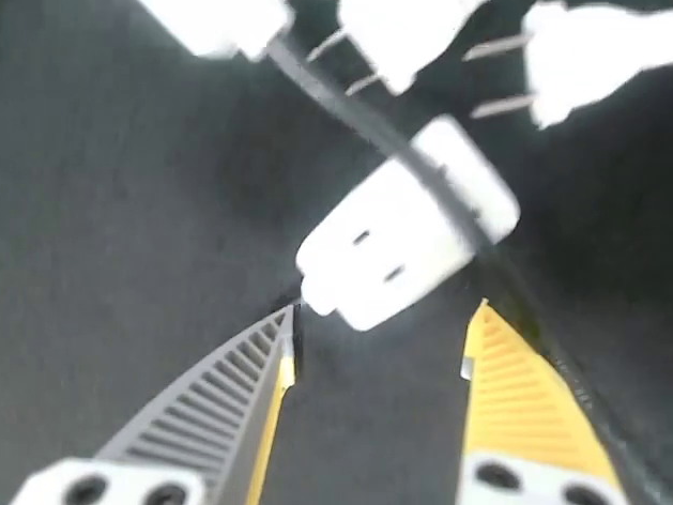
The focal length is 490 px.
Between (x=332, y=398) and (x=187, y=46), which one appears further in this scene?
(x=332, y=398)

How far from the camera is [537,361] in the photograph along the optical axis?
103 millimetres

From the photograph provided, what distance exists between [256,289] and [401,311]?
4.5 centimetres

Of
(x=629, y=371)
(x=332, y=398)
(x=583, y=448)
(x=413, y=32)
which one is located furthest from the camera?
(x=332, y=398)

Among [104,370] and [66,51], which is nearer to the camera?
[66,51]

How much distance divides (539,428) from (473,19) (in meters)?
0.091

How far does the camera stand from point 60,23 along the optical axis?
0.443ft

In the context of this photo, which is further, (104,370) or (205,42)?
(104,370)

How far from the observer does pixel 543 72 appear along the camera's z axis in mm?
117

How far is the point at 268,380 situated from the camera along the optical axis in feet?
0.342

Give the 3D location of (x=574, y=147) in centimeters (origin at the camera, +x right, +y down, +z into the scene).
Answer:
(5.9, -2.6, 12.2)

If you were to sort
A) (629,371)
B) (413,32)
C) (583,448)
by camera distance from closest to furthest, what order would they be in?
(583,448), (413,32), (629,371)

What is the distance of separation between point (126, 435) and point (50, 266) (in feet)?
0.337

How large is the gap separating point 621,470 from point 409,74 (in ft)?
0.413

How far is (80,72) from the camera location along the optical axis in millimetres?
138

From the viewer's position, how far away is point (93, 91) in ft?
0.458

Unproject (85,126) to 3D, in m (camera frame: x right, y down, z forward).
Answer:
(-0.075, -0.037, 0.143)

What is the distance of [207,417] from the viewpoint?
0.295ft

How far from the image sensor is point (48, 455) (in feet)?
0.626

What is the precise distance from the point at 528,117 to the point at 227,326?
4.19 inches

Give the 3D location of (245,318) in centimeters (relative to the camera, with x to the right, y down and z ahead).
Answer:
(-2.9, 2.1, 15.5)

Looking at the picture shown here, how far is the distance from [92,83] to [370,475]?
151 mm

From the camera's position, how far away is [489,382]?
98mm
